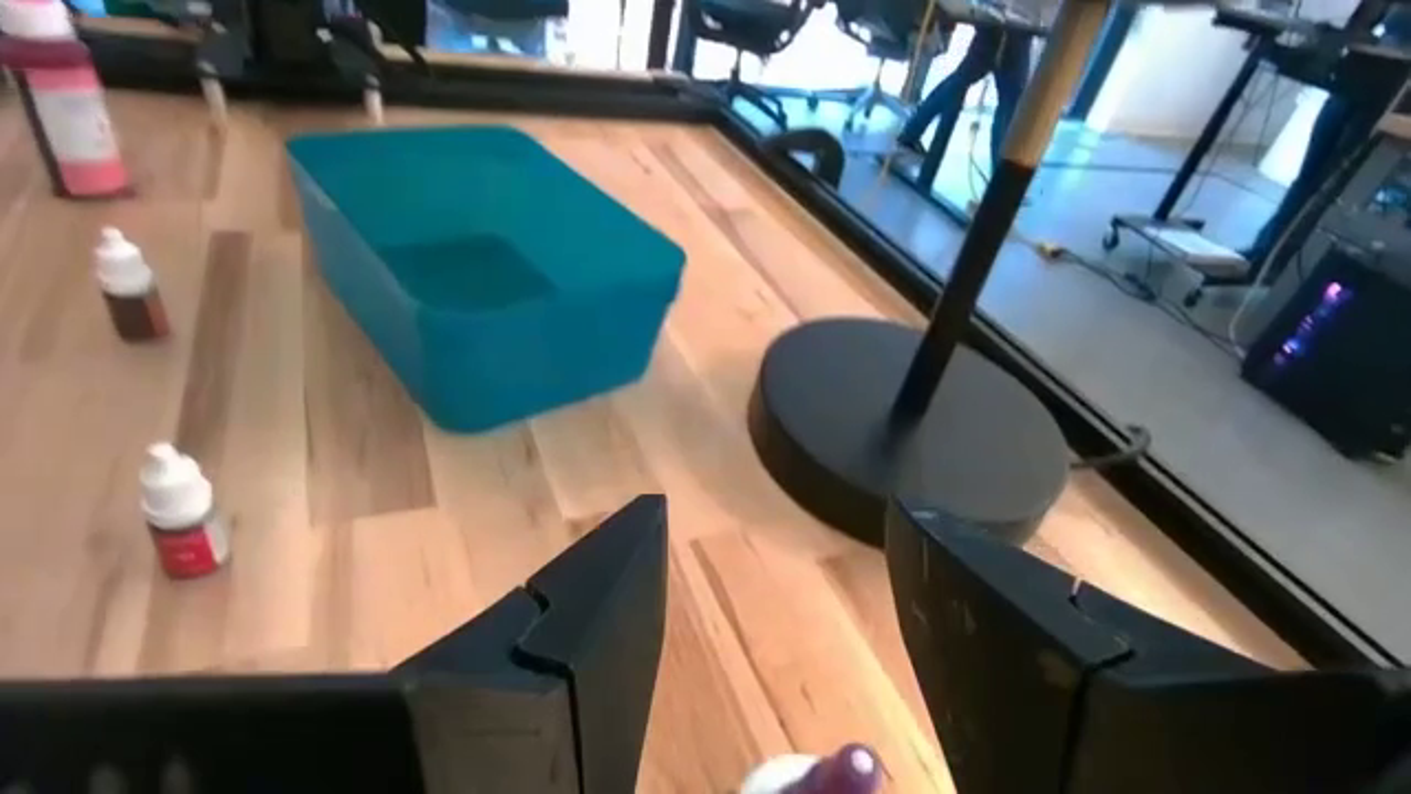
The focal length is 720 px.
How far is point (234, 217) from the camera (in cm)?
40.1
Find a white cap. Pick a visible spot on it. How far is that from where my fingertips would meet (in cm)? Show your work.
Where the fingertips would meet: at (789, 520), depth ≈ 10.9 cm
White cap: at (179, 497), depth ≈ 21.0 cm
Ahead = object depth - fingertip depth = 21.0 - 10.9 = 10.1 cm
Right of the fingertips ≈ -17.0 cm
Down from the fingertips ≈ 1.1 cm
Straight-line distance = sqrt(ahead^2 + right^2 + down^2) = sqrt(10.1^2 + (-17.0)^2 + 1.1^2) = 19.8 cm
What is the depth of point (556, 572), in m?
0.08
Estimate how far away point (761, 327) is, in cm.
42.3
